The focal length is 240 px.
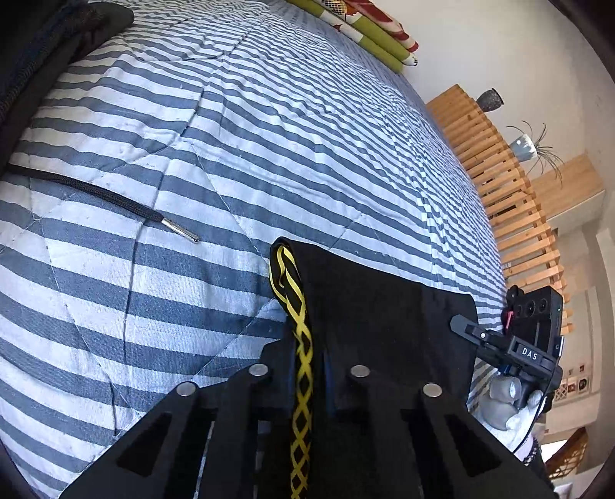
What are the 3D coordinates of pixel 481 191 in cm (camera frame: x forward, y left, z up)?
(76.7, -71.2, 29.3)

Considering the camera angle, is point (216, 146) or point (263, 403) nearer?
point (263, 403)

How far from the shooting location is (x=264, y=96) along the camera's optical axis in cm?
20.3

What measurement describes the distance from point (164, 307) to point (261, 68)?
288 mm

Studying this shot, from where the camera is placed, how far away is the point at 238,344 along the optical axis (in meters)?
0.124

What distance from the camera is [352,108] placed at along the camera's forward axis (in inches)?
12.31

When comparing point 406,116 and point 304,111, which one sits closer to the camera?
point 304,111

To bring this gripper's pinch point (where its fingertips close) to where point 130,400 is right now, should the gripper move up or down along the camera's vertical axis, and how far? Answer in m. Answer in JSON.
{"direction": "down", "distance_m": 0.035}

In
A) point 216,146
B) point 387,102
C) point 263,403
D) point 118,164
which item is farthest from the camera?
point 387,102

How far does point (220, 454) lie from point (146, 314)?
0.281ft

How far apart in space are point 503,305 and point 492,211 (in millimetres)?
388

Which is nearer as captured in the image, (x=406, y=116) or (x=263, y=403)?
(x=263, y=403)

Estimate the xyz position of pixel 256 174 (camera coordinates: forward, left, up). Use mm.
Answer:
(167, 40, 66)

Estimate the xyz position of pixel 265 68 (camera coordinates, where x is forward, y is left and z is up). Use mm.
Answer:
(223, 57, 246)

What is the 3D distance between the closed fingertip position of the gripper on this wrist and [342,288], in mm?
50

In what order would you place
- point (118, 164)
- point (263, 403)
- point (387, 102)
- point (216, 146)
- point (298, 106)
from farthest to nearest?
point (387, 102)
point (298, 106)
point (216, 146)
point (118, 164)
point (263, 403)

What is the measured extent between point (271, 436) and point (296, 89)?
1.122 feet

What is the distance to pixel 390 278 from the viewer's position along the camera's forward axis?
209 mm

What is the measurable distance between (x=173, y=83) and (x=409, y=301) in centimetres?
30.8

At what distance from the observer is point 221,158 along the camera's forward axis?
0.153 m

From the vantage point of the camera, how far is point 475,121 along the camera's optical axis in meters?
0.788

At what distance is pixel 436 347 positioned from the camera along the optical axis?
0.221 meters

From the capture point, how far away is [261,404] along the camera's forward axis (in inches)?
2.65

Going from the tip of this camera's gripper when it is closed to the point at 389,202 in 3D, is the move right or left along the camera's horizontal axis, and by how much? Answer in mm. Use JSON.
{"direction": "right", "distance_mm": 97}

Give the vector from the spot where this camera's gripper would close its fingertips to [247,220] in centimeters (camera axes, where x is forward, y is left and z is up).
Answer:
(2.1, 4.1, 6.2)

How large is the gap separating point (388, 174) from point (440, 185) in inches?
8.99

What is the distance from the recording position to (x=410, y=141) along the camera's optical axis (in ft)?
1.381
